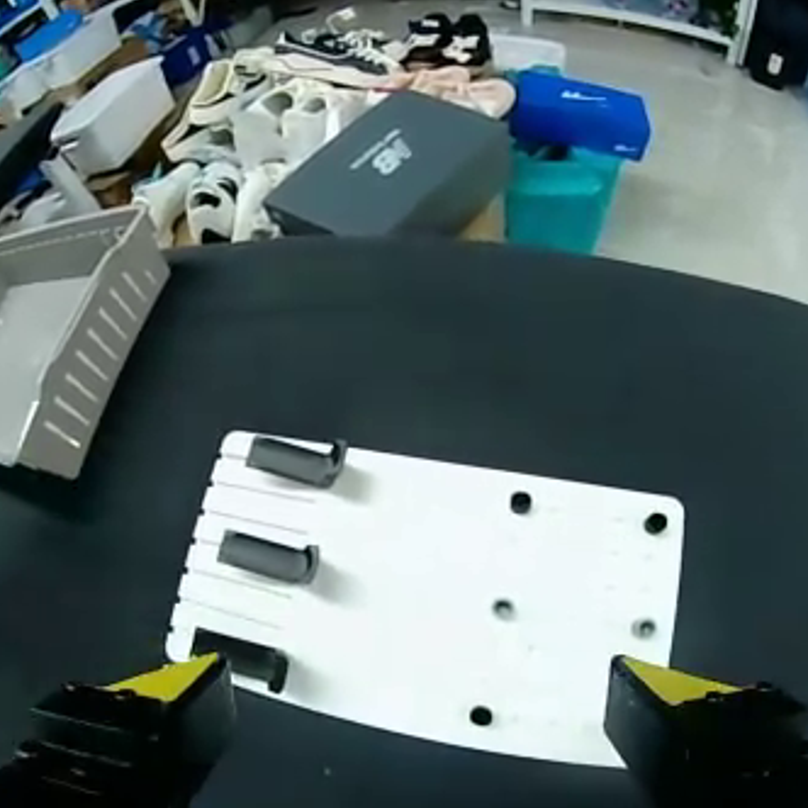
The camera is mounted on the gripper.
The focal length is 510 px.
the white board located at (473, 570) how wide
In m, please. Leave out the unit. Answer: 0.160
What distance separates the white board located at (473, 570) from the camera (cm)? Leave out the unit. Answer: 28.2
